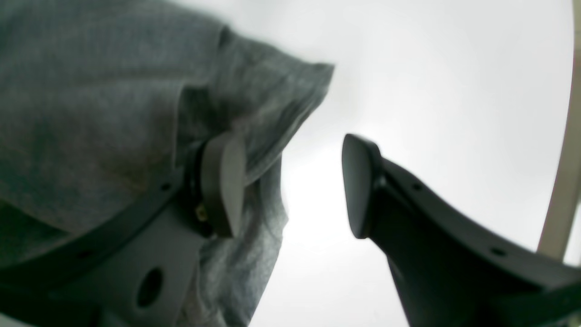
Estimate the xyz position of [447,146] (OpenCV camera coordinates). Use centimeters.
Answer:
(16.4, -1.8, 26.1)

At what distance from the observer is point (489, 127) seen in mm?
276

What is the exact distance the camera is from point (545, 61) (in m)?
0.287

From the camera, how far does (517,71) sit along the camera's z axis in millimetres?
274

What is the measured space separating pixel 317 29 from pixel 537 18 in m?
0.271

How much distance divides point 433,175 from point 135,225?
0.275 metres

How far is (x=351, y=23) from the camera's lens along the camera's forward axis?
200mm

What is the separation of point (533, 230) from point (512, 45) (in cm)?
25.4

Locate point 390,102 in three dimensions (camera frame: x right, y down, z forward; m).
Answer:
(0.091, -0.056, 0.227)

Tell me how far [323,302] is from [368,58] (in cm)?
23.0

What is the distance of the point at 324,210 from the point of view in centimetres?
22.4

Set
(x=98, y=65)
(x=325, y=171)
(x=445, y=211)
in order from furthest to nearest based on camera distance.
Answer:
(x=325, y=171) > (x=98, y=65) > (x=445, y=211)

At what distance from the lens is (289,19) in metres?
0.183

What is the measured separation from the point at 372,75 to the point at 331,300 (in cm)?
21.6

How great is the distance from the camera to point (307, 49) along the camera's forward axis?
0.192 m

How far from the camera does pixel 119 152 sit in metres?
0.126

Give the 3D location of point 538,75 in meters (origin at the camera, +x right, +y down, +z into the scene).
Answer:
(0.290, -0.104, 0.287)

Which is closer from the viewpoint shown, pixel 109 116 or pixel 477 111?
pixel 109 116

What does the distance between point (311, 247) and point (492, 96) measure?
0.832 ft

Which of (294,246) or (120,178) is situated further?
(294,246)

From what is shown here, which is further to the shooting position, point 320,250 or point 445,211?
point 320,250

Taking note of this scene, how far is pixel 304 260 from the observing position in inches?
8.98

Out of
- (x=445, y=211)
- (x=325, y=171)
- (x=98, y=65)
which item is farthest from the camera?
(x=325, y=171)
